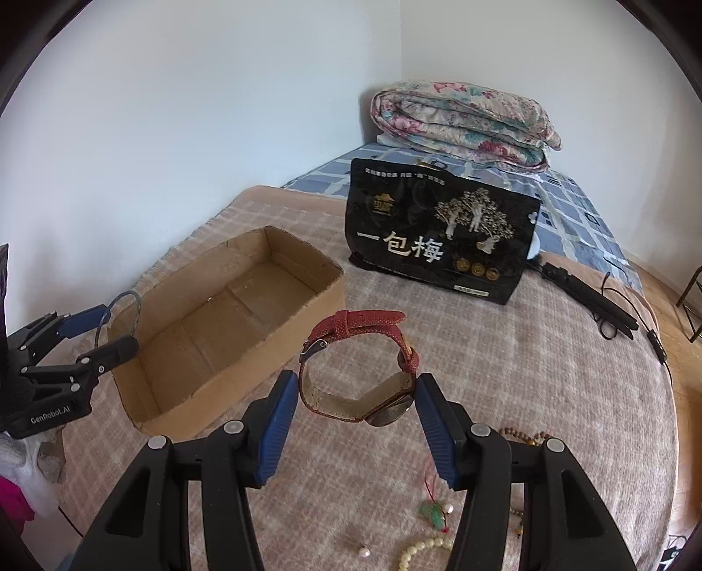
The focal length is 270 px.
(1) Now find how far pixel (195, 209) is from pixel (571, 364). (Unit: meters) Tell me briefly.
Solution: Straight-line distance, pixel (571, 364) to pixel (195, 209): 0.692 meters.
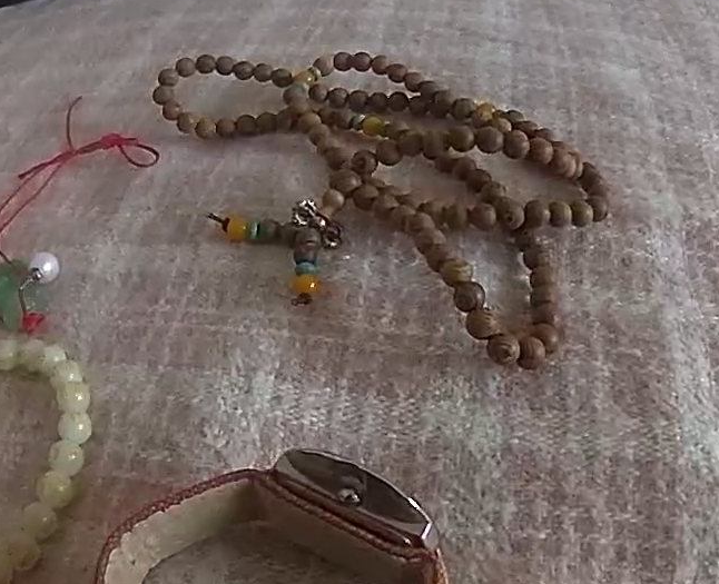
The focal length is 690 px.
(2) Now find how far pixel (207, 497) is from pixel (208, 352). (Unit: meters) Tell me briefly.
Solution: Straight-line distance, pixel (208, 352) to pixel (207, 497): 0.047 meters.
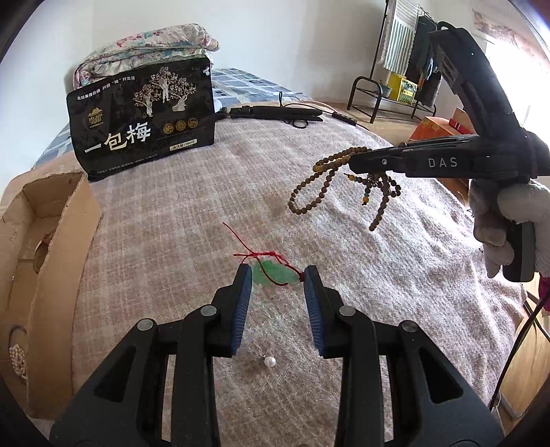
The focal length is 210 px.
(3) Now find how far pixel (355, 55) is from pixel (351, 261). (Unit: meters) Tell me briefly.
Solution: Straight-line distance, pixel (351, 261) to pixel (355, 55): 2.262 meters.
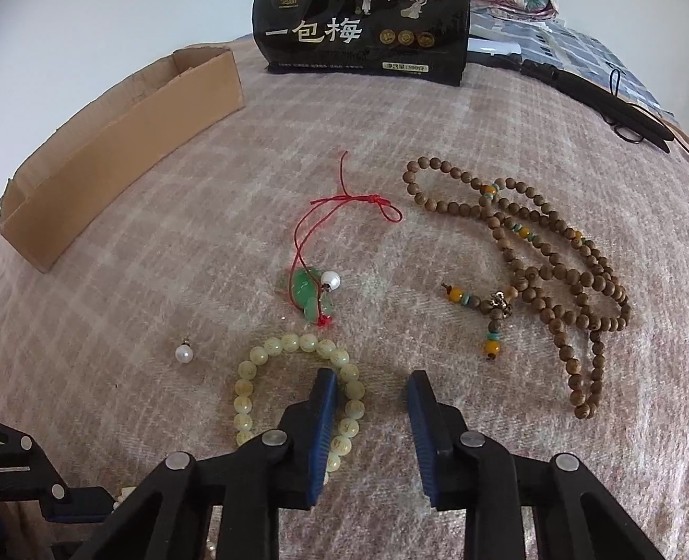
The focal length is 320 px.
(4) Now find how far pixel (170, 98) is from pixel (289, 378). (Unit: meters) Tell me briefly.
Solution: Straight-line distance, pixel (289, 378) to pixel (170, 98): 0.239 meters.
